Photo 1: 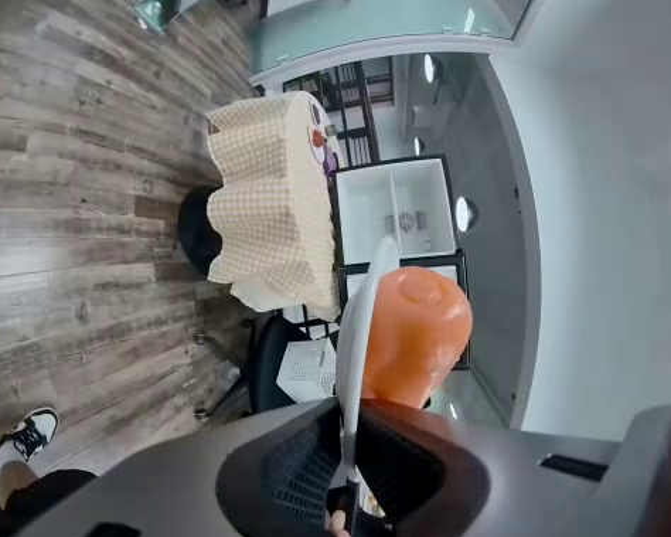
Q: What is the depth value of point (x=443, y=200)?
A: It's about 28.2 inches away.
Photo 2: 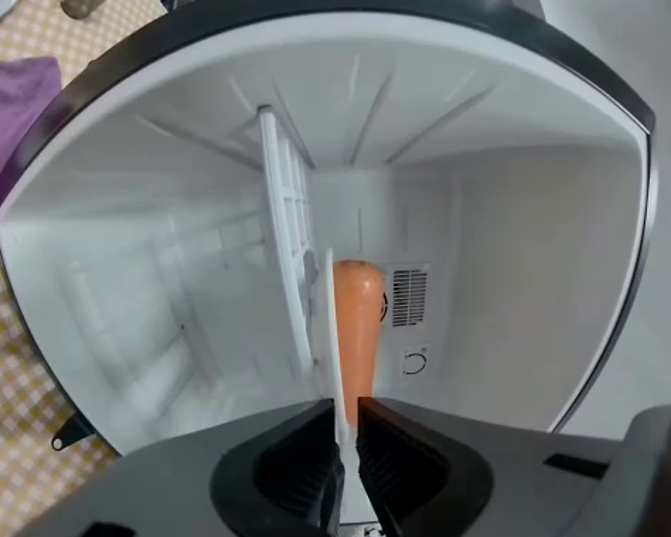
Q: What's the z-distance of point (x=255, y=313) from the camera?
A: Approximately 10.5 inches.
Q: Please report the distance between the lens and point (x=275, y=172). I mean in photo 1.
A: About 19.9 inches.
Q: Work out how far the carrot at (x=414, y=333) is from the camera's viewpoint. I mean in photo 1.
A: Close to 3.9 inches.
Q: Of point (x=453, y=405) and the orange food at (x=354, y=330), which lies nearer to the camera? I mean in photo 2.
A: The closer one is the orange food at (x=354, y=330).
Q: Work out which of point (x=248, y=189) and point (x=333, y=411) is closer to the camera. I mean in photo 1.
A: I'd say point (x=333, y=411).
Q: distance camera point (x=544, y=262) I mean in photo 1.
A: That's 45.1 inches.
